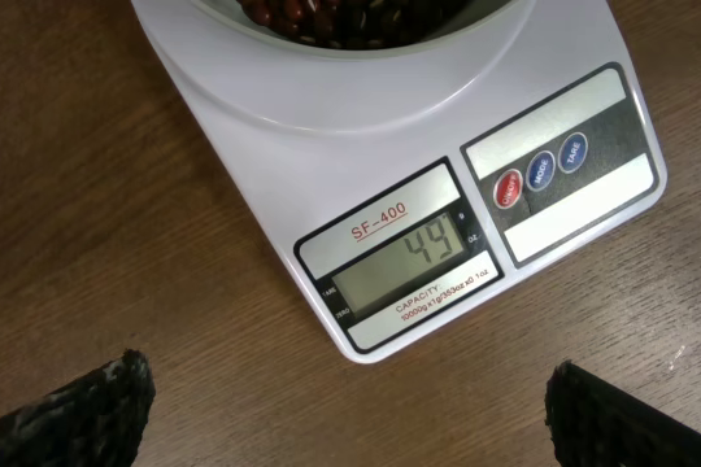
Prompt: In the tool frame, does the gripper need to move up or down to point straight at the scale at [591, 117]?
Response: Up.

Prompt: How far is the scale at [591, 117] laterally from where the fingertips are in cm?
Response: Right 9.1 cm.

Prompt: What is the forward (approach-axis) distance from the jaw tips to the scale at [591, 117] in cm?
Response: About 9.4 cm.

